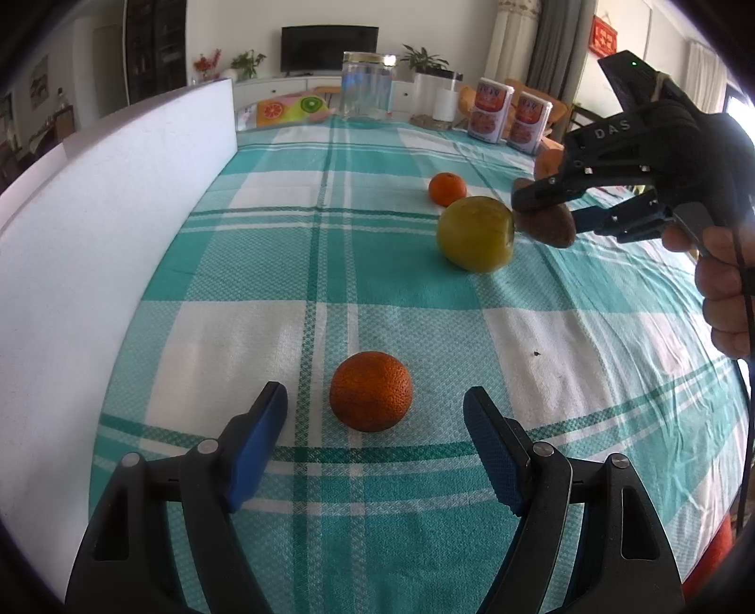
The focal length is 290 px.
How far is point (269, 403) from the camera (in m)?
0.095
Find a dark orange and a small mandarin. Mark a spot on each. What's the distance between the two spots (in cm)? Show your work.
Dark orange: at (371, 398), depth: about 10.0 cm
Small mandarin: at (447, 189), depth: about 22.7 cm
Gap across the image: about 14.9 cm
Depth gap = 22.7 - 10.0 = 12.7 cm
Distance = sqrt(gap across the image^2 + depth gap^2) = sqrt(14.9^2 + 12.7^2) = 19.6 cm
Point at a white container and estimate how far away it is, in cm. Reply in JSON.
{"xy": [437, 102], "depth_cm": 39.1}
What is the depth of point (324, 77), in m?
1.906
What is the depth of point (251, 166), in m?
0.264
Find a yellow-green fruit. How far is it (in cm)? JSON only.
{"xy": [475, 234], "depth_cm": 15.5}
